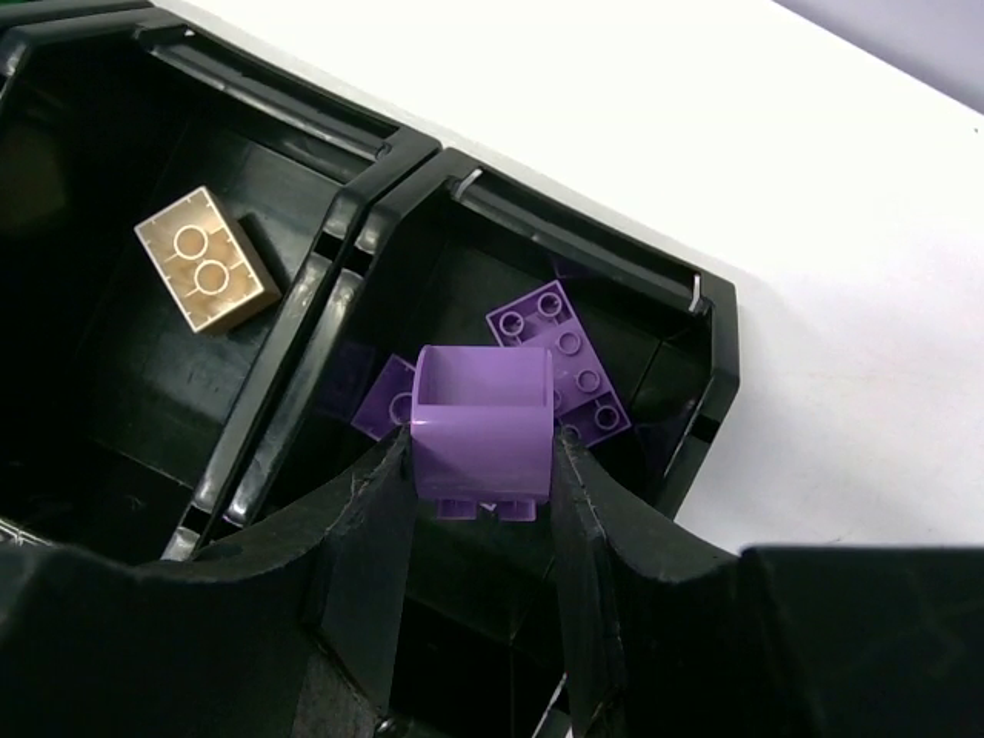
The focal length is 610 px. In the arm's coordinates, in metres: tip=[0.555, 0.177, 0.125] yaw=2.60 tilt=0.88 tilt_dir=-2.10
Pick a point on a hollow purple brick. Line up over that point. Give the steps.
Hollow purple brick: at (485, 423)
Spot straight below the gripper: (482, 440)
Error right in the picture ~ 0.001 m
Error up in the picture ~ 0.005 m
Picture right, in the arm's axes = (cos(yaw), sin(yaw)) = (cos(2.60), sin(2.60)) = (-0.857, 0.516)
Picture up, in the arm's axes = (-sin(yaw), cos(yaw)) = (-0.516, -0.857)
Move = error right * picture right + error up * picture up = 0.001 * (-0.857, 0.516) + 0.005 * (-0.516, -0.857) = (-0.003, -0.004) m
New position = tip + move = (0.555, 0.177) + (-0.003, -0.004) = (0.552, 0.173) m
Length of the move = sqrt((-0.003)**2 + (-0.004)**2) = 0.005 m
Already lined up (within 0.02 m)? 0.005 < 0.02, so yes
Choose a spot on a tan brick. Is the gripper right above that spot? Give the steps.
Tan brick: at (205, 262)
Spot straight below the gripper: (482, 440)
Error right in the picture ~ -0.111 m
Error up in the picture ~ 0.058 m
Picture right, in the arm's axes = (cos(yaw), sin(yaw)) = (cos(2.60), sin(2.60)) = (-0.857, 0.516)
Picture up, in the arm's axes = (-sin(yaw), cos(yaw)) = (-0.516, -0.857)
Move = error right * picture right + error up * picture up = -0.111 * (-0.857, 0.516) + 0.058 * (-0.516, -0.857) = (0.065, -0.107) m
New position = tip + move = (0.555, 0.177) + (0.065, -0.107) = (0.620, 0.070) m
Length of the move = sqrt(0.065**2 + (-0.107)**2) = 0.125 m
Lined up (within 0.02 m)? 0.125 >= 0.02, so no
